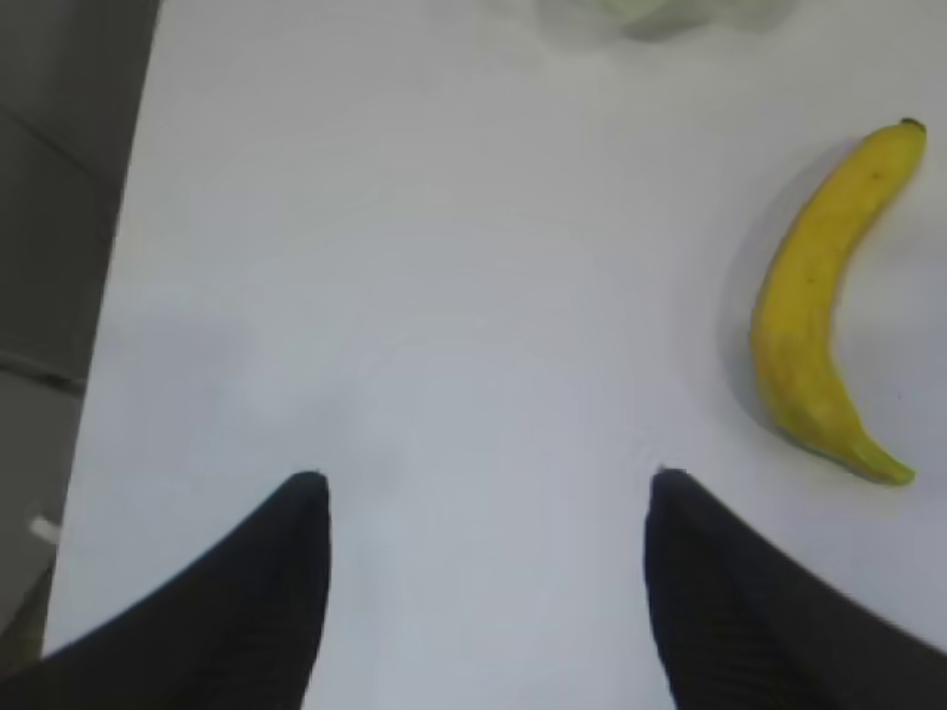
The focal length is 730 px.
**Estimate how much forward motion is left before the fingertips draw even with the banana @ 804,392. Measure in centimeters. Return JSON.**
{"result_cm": 21.1}

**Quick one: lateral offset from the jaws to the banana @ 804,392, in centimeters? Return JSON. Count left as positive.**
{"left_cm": -15.2}

